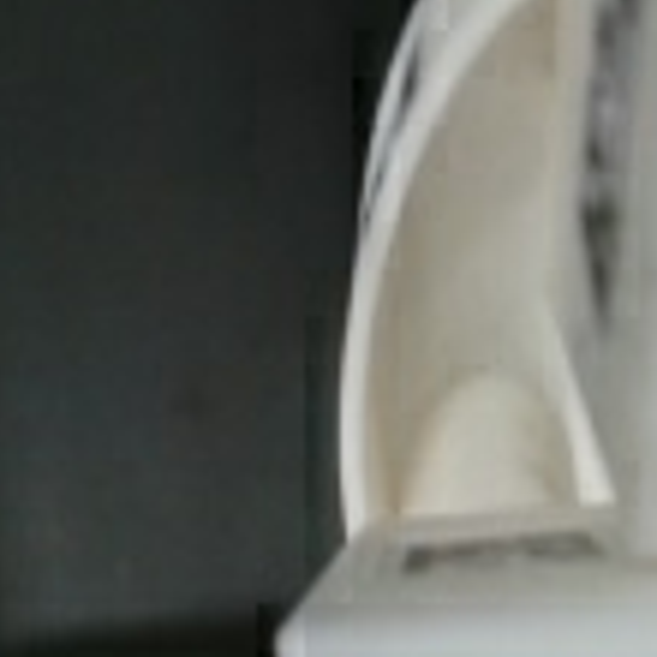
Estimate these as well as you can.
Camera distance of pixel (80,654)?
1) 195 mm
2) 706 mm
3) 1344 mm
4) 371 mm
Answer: 1
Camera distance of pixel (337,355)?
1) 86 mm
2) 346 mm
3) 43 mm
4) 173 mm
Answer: 4
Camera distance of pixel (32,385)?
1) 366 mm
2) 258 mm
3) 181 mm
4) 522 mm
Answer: 3
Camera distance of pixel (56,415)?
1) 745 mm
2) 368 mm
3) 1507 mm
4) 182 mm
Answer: 4
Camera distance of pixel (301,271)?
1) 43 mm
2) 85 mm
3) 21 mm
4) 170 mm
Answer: 4
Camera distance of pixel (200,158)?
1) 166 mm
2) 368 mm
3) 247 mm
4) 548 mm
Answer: 1
